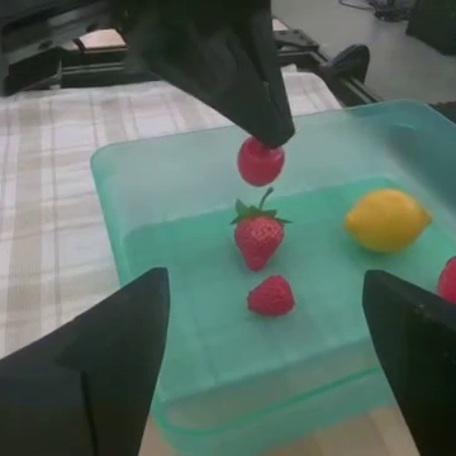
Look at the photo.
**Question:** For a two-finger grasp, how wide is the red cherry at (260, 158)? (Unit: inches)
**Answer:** 0.9 in or so.

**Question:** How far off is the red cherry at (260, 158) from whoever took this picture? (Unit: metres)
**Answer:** The depth is 0.199 m.

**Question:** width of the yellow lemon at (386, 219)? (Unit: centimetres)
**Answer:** Approximately 4.3 cm.

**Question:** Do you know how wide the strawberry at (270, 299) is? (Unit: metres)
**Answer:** My estimate is 0.026 m.

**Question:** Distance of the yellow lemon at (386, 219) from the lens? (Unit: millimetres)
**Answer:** That's 268 mm.

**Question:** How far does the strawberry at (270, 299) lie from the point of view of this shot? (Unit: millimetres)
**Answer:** Depth: 238 mm.

